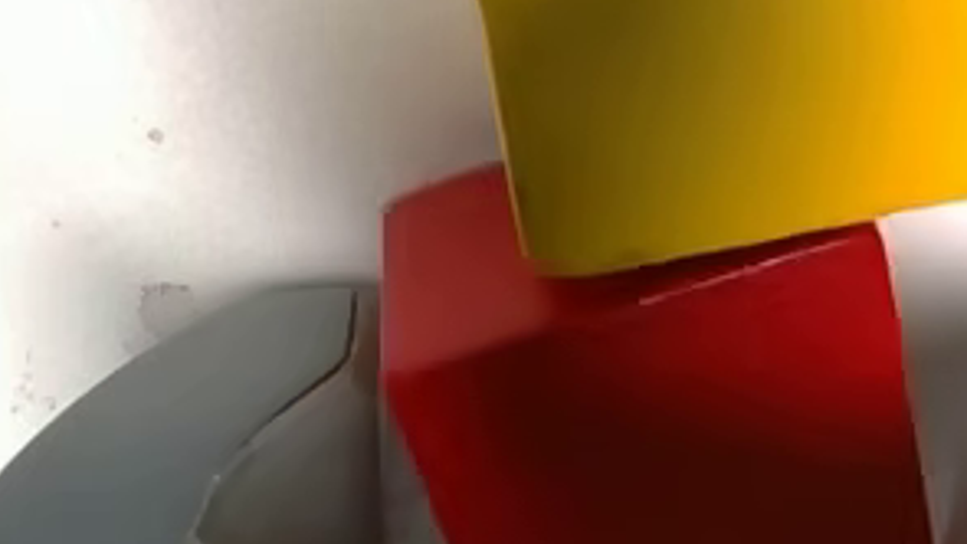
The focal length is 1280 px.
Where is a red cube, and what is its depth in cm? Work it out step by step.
Position in the image: (663, 453)
Edges: (417, 465), (900, 344)
Size in pixels = sqrt((900 - 417)**2 + (465 - 344)**2) = 498 px
True size ~ 4.0 cm
Depth = focal length * true size / size in pixels = 1280 * 4.0 / 498 = 10.3 cm
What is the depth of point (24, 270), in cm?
14.2
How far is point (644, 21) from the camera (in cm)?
9.0
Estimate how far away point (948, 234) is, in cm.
13.8
